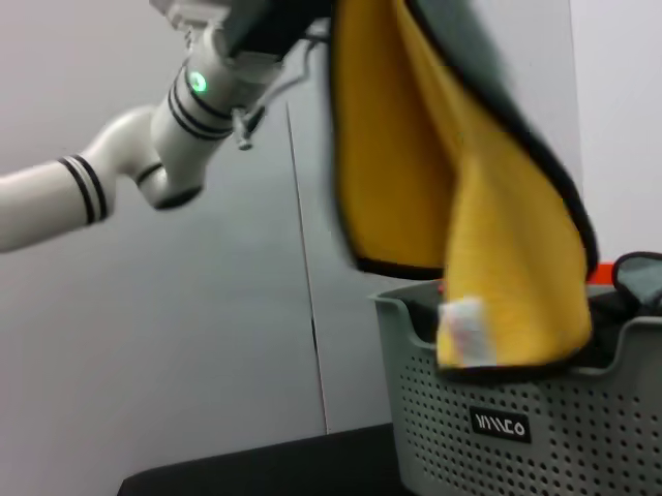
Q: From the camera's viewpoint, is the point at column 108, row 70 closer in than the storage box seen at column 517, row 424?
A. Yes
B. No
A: B. No
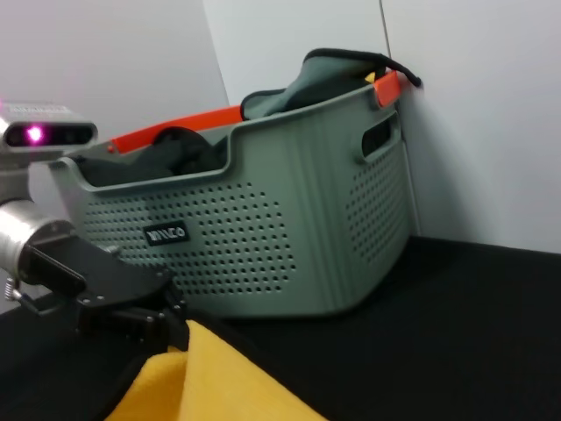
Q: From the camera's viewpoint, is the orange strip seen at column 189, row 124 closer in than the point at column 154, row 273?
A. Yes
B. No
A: B. No
